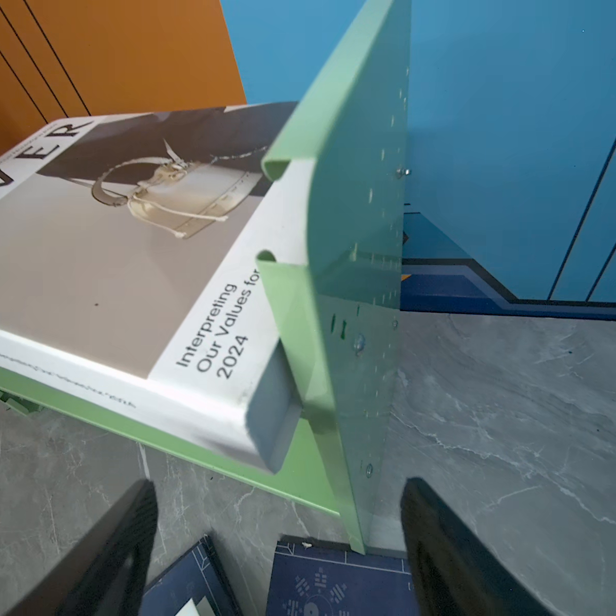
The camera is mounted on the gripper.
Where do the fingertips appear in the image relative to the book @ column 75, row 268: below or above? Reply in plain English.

In the image, the fingertips are below the book @ column 75, row 268.

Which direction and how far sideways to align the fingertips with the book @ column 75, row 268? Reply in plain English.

Seen from the wrist camera, the book @ column 75, row 268 is offset from the fingertips by 82 millimeters left.

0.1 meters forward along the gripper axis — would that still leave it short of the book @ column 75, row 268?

no

